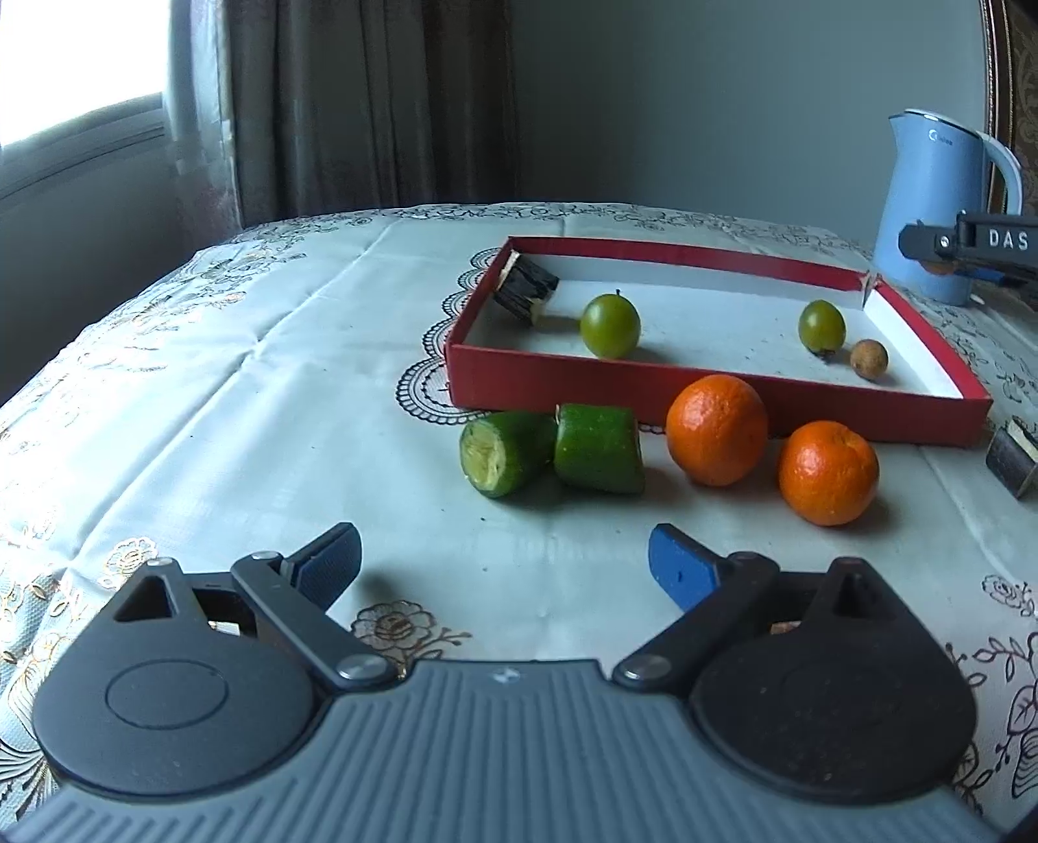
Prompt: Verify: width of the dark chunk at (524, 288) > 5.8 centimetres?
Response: nope

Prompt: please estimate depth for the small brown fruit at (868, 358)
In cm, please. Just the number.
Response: 24

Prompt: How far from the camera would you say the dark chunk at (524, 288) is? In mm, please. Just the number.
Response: 278

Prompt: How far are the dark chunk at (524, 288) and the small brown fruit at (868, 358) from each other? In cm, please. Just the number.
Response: 22

